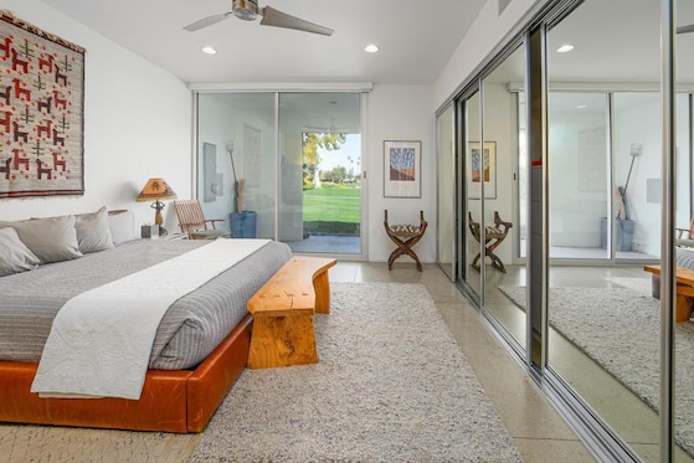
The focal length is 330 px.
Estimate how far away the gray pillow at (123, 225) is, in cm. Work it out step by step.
Endpoints: (117, 210), (117, 246)
Actual span ≈ 38.4 cm
Apparent span = 246 - 210 = 36 px
Distance from the camera = focal length * actual span / apparent span = 330 * 38.4 / 36 = 352.0 cm
